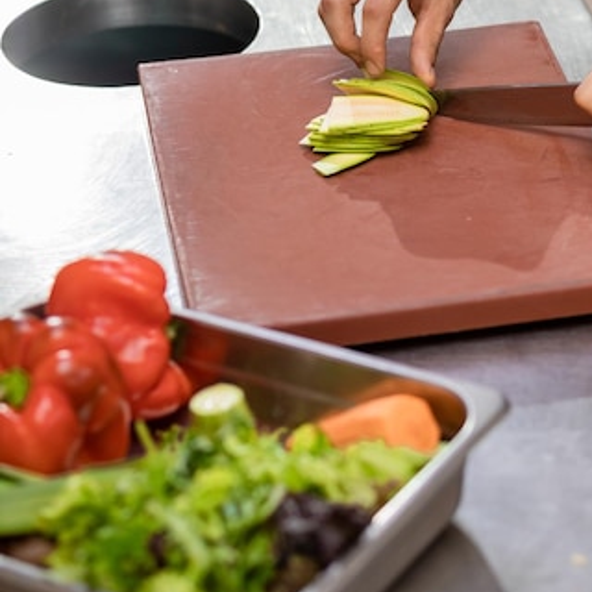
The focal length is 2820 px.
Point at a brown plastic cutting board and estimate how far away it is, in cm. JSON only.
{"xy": [389, 208], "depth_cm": 185.9}
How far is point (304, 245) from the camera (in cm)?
182.5
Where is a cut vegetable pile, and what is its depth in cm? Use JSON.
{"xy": [369, 121], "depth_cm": 191.4}
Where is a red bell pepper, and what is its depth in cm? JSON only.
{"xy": [126, 324], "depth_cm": 165.2}
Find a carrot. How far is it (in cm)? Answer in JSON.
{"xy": [385, 422], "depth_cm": 157.7}
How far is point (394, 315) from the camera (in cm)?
175.7
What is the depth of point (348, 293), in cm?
177.5
